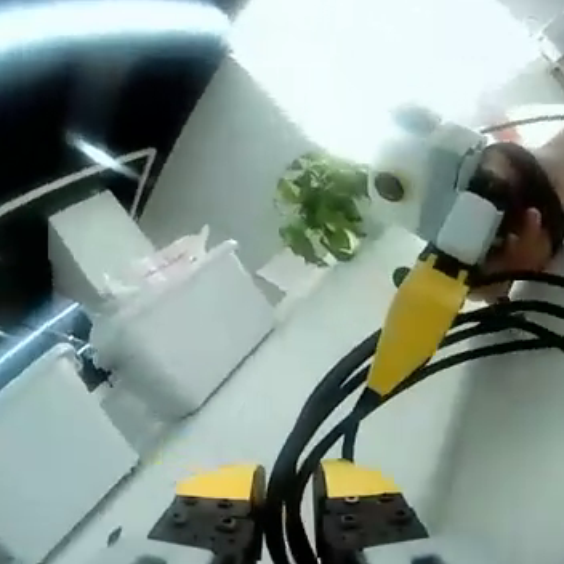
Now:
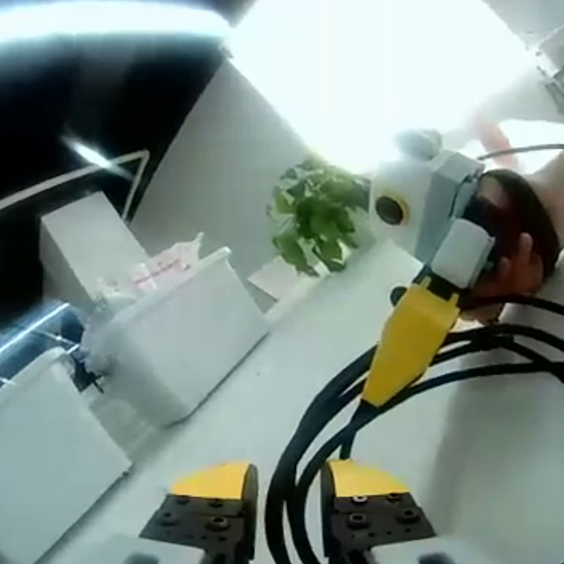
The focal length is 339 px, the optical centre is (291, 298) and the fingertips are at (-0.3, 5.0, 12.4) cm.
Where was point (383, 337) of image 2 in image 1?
[387, 320]
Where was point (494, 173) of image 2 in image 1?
[498, 146]
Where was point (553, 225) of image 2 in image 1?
[561, 199]
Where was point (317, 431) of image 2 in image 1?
[318, 423]
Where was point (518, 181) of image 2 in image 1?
[523, 154]
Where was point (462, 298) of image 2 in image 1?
[470, 276]
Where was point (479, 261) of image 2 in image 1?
[488, 237]
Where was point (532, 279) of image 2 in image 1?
[541, 254]
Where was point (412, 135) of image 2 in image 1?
[411, 109]
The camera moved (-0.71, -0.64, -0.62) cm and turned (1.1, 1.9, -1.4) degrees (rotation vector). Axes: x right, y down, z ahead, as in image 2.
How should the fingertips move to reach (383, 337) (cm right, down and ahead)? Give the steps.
In image 1: (387, 320)
Lens distortion: small
Without the rotation = (387, 320) rotated by (-1.1, -1.9, 1.4) degrees = (374, 329)
Parallax in x = 374 − 383 = -9 px, too small to triangulate
Depth ≈ 13.8 cm
Right of the camera ≈ 3.9 cm
Down from the camera ≈ 1.6 cm
From the fingertips = (right, down, depth) − fingertips = (3.9, 1.6, 13.8) − (-0.3, 5.0, 12.4) = (4.2, -3.4, 1.4) cm
Between the fingers? no
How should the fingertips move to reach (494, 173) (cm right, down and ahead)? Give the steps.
In image 1: (498, 146)
Lens distortion: too large to triangulate
Depth ≈ 18.6 cm
Right of the camera ≈ 13.6 cm
Down from the camera ≈ -8.3 cm
From the fingertips = (right, down, depth) − fingertips = (13.6, -8.3, 18.6) − (-0.3, 5.0, 12.4) = (13.9, -13.3, 6.2) cm
Between the fingers? no
